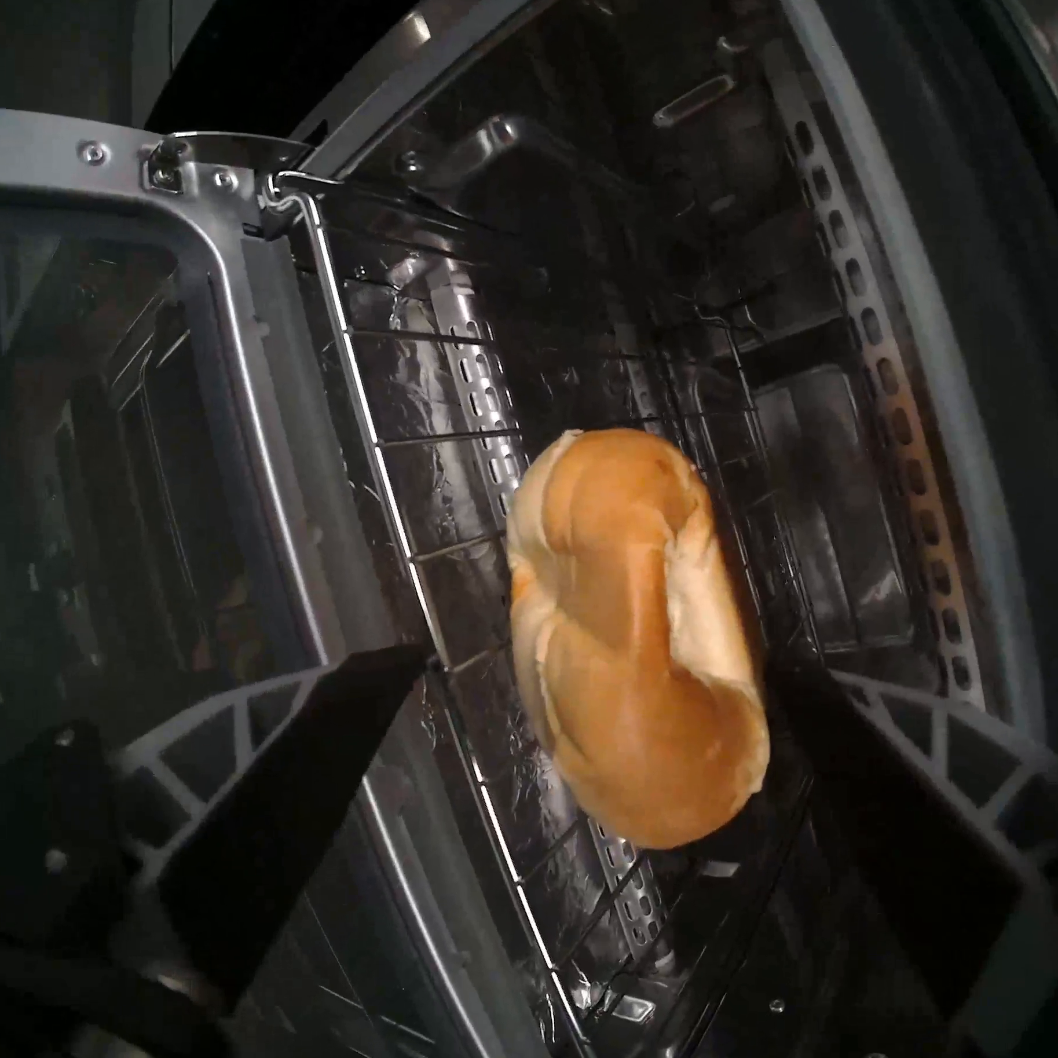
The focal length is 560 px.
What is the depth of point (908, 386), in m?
0.140
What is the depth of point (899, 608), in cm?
36.6
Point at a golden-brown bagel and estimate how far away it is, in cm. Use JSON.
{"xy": [637, 677], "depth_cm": 10.8}
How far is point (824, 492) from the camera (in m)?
0.389
